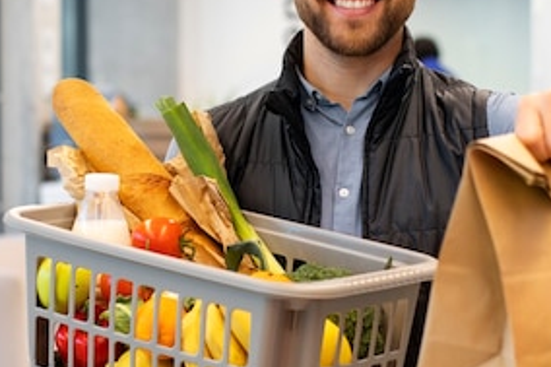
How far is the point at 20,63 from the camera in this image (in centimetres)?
801

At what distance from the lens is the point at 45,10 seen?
844 cm

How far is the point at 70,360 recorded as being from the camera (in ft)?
5.37

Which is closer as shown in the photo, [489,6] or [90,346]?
[90,346]

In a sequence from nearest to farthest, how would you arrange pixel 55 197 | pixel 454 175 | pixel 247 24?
1. pixel 454 175
2. pixel 55 197
3. pixel 247 24

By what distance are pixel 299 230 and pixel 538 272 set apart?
486 millimetres

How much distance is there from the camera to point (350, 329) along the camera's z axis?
1558 millimetres

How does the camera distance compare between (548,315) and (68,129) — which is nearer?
(548,315)

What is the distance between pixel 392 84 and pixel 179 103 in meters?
0.31

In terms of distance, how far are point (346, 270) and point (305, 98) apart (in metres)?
0.39

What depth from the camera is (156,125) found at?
348 inches

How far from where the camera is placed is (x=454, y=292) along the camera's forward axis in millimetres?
1359

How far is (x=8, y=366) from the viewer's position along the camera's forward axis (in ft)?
18.6

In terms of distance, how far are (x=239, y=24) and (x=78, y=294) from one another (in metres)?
12.4

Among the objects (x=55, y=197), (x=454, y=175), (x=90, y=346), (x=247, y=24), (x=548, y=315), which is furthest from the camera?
(x=247, y=24)

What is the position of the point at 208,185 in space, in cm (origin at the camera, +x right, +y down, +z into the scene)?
(-8, 0, 174)

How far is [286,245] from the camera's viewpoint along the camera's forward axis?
1.80 m

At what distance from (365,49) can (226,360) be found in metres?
0.56

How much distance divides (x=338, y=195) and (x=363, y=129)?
99 mm

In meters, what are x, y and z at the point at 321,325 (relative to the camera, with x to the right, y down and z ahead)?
(0.04, 0.14, 1.46)

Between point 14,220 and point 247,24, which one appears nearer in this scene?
point 14,220

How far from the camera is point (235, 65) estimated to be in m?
14.0

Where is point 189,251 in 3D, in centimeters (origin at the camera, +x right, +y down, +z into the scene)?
(-10, 8, 168)
